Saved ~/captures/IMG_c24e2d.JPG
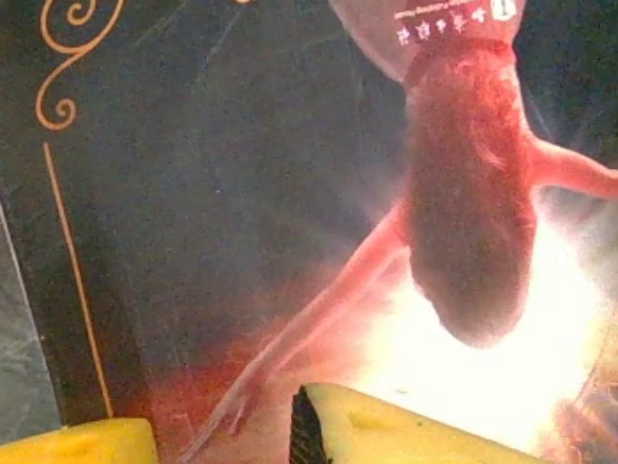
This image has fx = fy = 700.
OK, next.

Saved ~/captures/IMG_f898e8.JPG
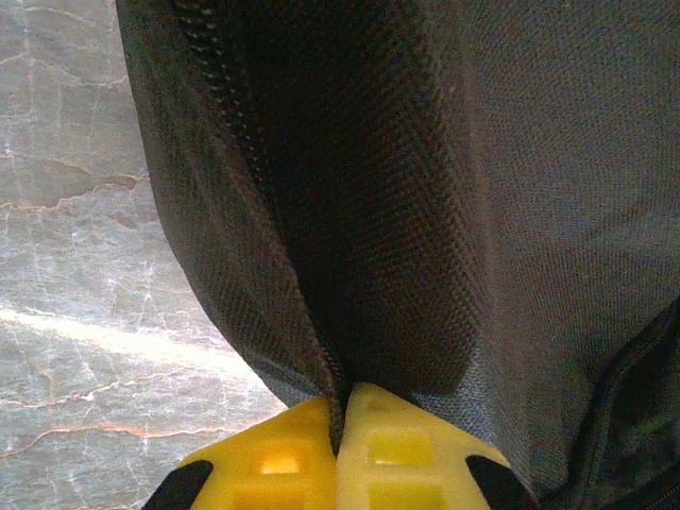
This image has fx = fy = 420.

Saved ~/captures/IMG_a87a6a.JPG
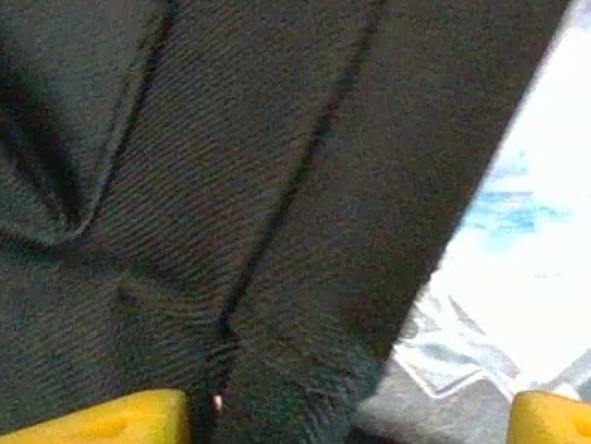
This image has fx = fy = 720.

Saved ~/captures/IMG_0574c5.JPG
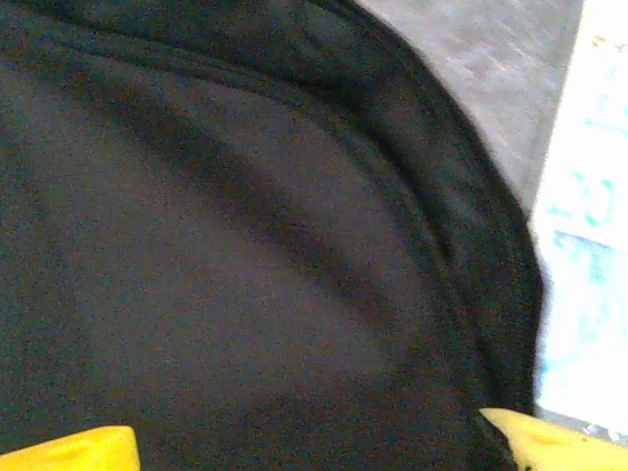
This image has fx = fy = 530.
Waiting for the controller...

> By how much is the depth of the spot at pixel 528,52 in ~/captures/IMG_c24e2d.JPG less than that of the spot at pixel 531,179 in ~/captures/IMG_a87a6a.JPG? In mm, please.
79 mm
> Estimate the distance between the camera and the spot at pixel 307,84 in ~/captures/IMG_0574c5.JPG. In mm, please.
218 mm
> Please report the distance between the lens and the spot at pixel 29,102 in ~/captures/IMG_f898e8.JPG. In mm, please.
131 mm
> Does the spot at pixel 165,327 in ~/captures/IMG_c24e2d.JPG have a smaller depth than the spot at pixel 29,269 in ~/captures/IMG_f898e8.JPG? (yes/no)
Yes
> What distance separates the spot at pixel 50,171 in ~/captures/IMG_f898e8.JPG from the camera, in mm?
138 mm
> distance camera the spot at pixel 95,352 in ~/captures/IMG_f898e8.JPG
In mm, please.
161 mm
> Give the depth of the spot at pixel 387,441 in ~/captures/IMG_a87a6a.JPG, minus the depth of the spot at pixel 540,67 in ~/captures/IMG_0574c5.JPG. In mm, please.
-54 mm
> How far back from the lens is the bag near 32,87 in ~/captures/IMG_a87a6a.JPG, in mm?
162 mm
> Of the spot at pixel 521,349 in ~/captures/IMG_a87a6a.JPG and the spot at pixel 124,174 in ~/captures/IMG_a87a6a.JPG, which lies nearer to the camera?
The spot at pixel 124,174 in ~/captures/IMG_a87a6a.JPG
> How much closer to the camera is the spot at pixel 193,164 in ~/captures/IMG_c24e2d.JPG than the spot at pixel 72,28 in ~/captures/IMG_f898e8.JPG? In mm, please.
40 mm
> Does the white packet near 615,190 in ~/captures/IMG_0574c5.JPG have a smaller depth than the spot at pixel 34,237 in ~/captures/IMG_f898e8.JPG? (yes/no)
No
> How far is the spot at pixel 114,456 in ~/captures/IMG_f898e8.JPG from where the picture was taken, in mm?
176 mm
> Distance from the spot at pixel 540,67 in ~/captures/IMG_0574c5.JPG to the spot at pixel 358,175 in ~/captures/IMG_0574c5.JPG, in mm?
125 mm
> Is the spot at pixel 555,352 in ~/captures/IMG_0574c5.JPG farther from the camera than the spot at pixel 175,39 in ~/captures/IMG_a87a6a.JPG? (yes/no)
Yes
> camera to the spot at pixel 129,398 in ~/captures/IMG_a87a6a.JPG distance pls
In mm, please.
90 mm
